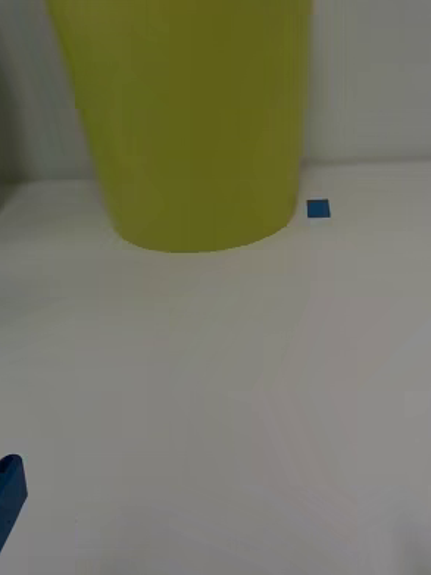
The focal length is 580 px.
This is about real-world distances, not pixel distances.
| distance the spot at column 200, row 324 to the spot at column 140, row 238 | 12 centimetres |
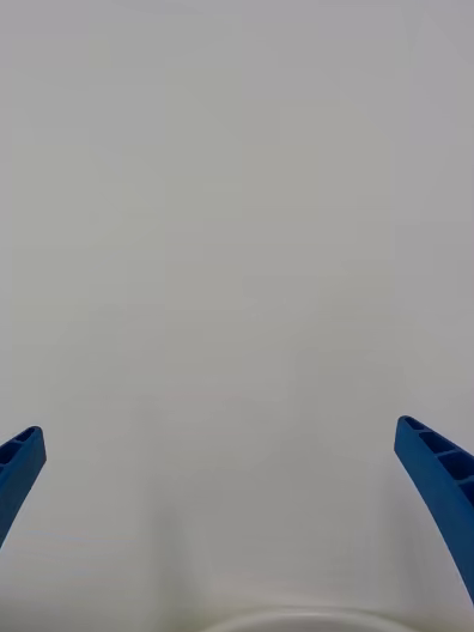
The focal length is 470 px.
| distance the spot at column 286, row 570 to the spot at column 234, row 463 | 6 centimetres |
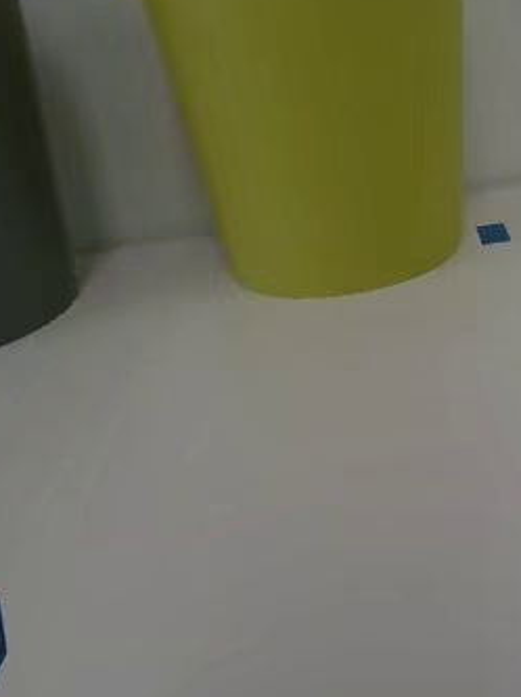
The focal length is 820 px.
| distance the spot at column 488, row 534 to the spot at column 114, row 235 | 48 centimetres |
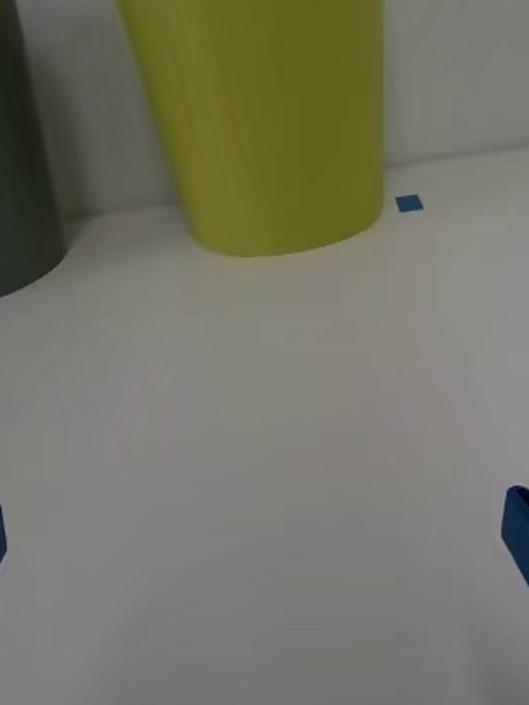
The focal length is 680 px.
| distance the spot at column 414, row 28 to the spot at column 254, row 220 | 25 centimetres |
